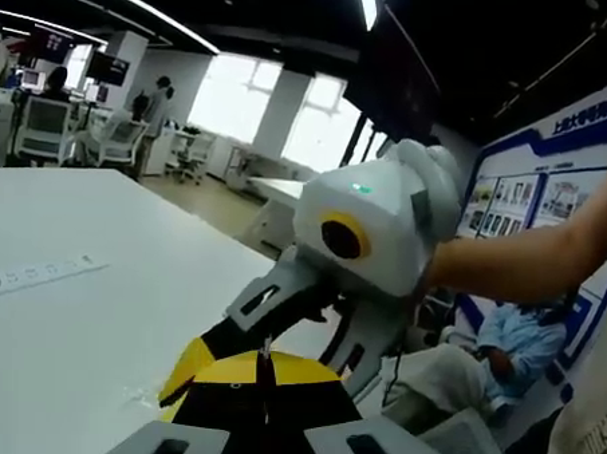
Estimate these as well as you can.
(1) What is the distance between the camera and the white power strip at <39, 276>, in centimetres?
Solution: 31.1 centimetres
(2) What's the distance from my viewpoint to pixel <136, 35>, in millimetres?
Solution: 4445 millimetres
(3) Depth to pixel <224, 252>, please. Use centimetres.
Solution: 75.3 centimetres
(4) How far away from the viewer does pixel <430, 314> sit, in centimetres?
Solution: 162.9 centimetres
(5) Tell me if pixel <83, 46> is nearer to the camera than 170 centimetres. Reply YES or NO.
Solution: NO
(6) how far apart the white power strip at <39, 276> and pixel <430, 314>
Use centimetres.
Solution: 187.9 centimetres
